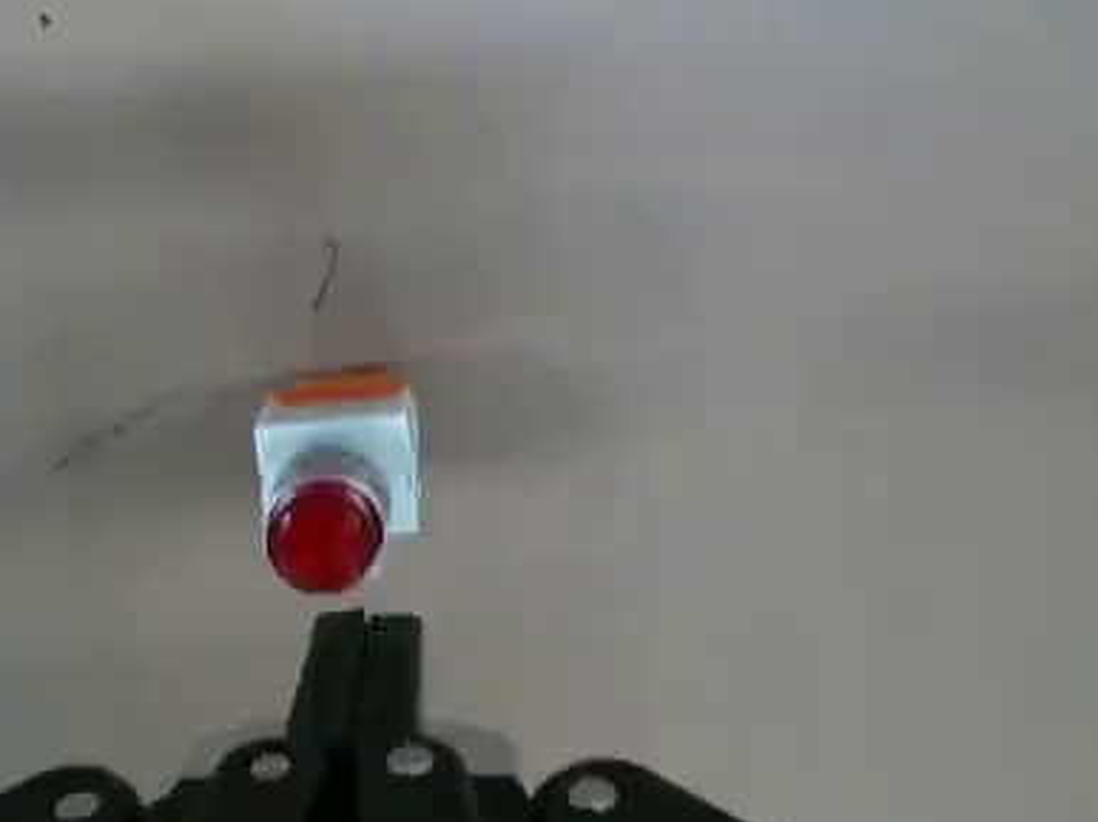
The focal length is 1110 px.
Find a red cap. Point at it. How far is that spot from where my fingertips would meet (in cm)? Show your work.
Where the fingertips would meet: pixel (375, 661), depth ≈ 15.6 cm
Red cap: pixel (328, 524), depth ≈ 23.0 cm
Forward = object depth − fingertip depth = 23.0 − 15.6 = 7.4 cm
Right of the fingertips ≈ -1.4 cm
Down from the fingertips ≈ -0.3 cm
Distance = √(forward² + right² + down²) = √(7.4² + (-1.4)² + (-0.3)²) = 7.5 cm
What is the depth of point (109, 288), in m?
0.296
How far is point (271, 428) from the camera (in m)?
0.256
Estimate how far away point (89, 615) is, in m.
0.320
